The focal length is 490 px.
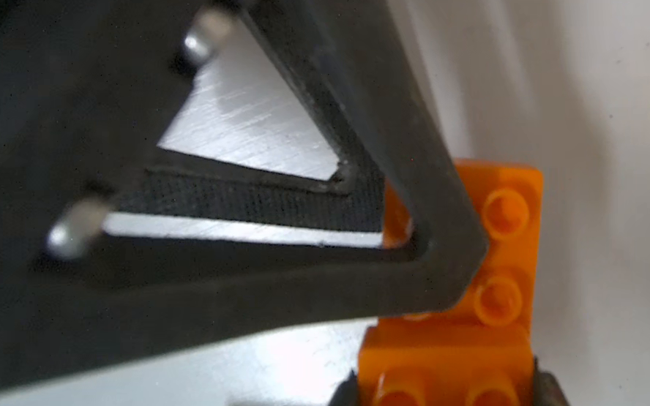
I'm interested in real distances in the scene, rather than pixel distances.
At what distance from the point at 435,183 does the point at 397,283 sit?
0.052 feet

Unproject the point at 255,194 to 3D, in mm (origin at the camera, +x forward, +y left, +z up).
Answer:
(102, 12, 2)

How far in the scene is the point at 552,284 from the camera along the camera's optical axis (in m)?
0.144

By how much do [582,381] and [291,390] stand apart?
0.090 m

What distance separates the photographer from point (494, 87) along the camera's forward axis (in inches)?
5.29

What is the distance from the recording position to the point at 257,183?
102 mm

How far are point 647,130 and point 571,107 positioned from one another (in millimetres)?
24

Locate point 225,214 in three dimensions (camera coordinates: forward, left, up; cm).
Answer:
(9.9, 1.7, -0.1)

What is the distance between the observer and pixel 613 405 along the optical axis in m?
0.148

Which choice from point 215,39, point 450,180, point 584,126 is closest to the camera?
point 215,39

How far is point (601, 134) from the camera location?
13.1 cm

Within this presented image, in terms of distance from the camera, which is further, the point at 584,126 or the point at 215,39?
the point at 584,126

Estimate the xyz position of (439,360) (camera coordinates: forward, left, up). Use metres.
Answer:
(0.087, -0.021, -0.025)

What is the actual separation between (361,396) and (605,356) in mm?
97

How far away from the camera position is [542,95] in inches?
5.20

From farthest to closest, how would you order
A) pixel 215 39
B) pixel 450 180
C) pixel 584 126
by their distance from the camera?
pixel 584 126
pixel 450 180
pixel 215 39

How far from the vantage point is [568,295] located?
0.470 feet

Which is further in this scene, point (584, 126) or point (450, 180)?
point (584, 126)

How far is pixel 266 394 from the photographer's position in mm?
169

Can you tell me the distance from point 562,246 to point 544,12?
6.5cm

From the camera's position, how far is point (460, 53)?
13.4cm

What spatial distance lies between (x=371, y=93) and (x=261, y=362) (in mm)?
121
